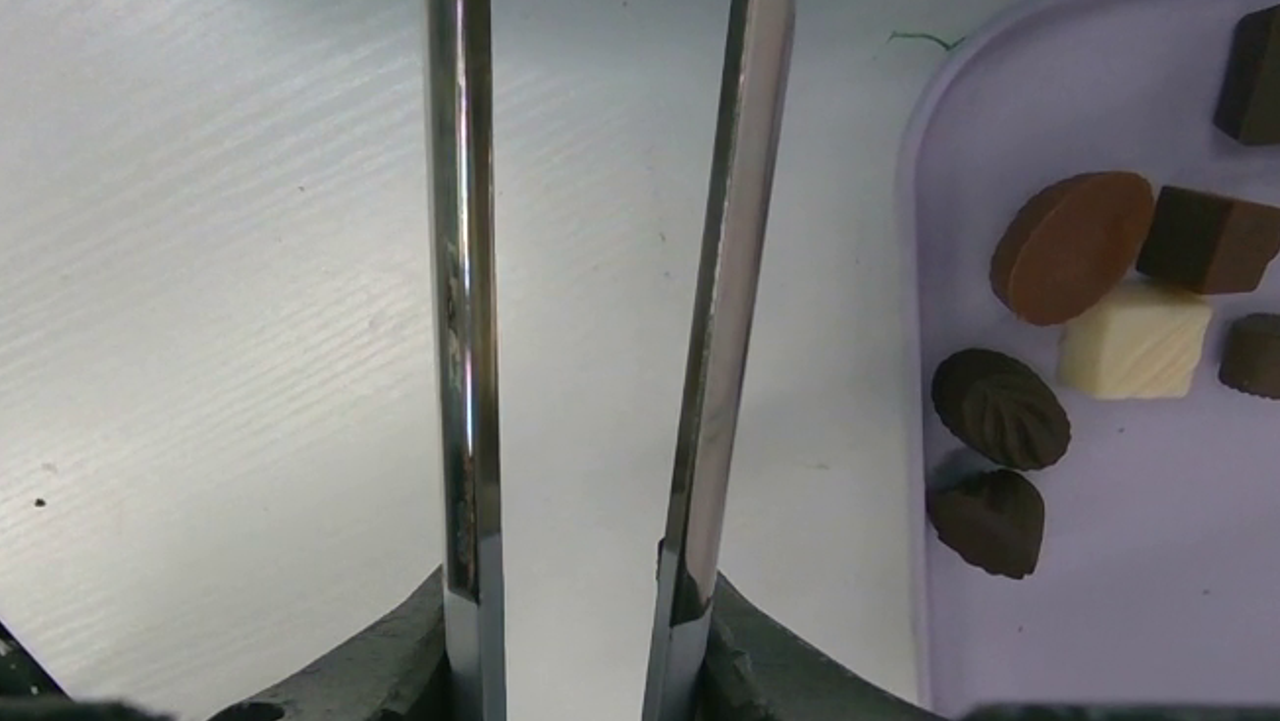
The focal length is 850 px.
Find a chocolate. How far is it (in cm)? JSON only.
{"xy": [1065, 252], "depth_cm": 18.6}
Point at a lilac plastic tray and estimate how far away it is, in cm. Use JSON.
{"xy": [1222, 590], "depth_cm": 24.1}
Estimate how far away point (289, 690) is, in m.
0.083
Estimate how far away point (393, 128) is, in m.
0.197
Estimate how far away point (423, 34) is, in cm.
18.6
